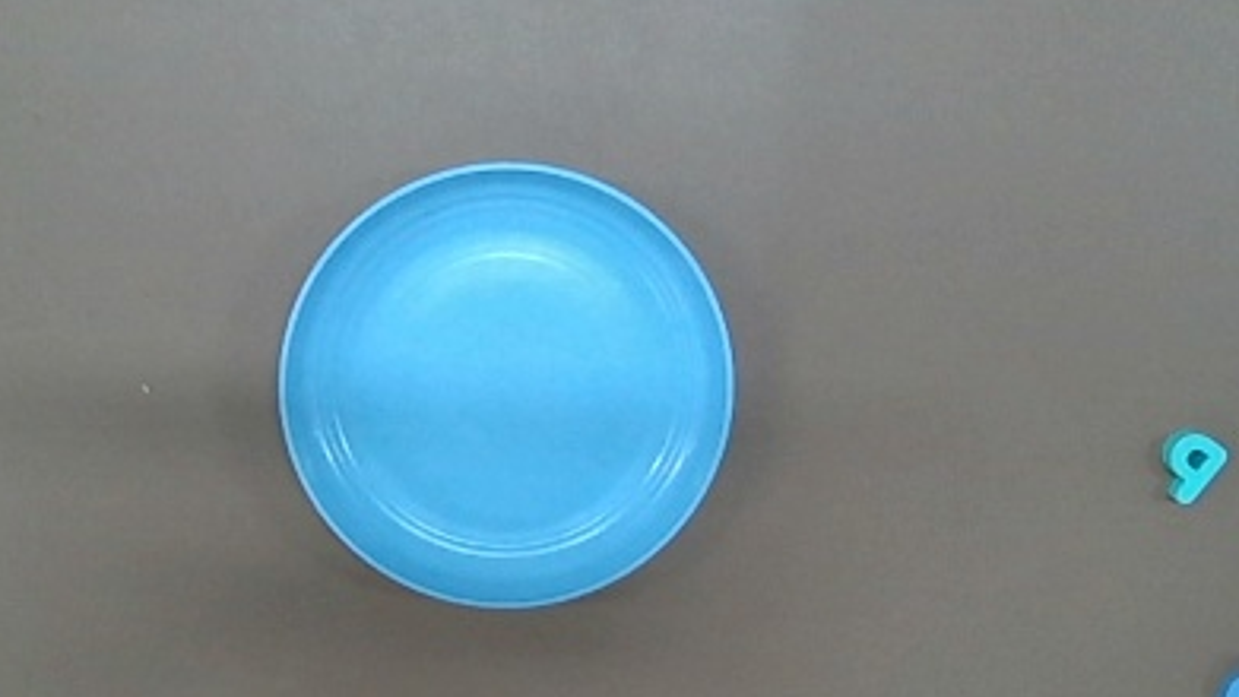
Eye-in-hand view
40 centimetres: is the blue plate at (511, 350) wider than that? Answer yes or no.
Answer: no
